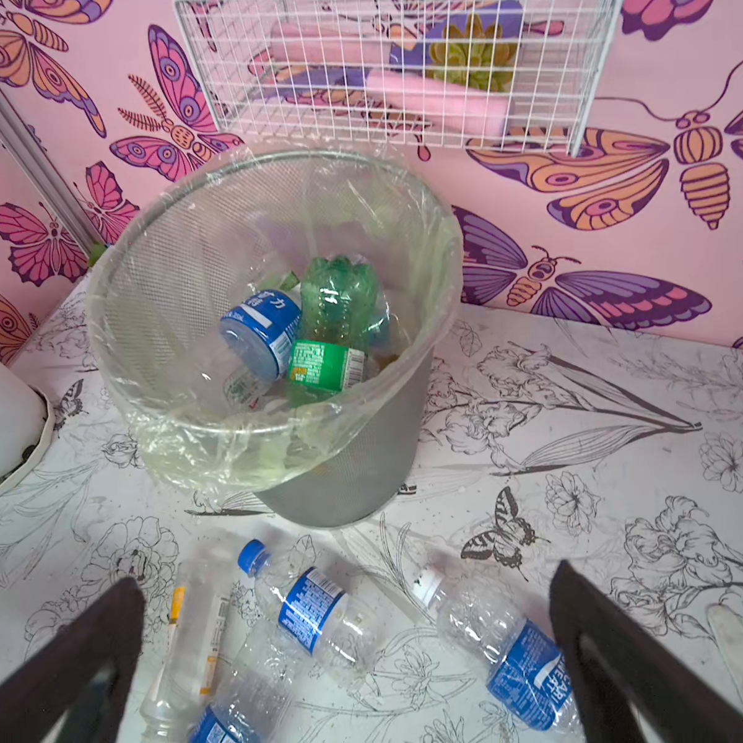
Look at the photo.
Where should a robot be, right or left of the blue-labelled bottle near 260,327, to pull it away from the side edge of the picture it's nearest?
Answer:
right
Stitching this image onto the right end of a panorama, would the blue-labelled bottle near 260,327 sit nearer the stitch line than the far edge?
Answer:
yes
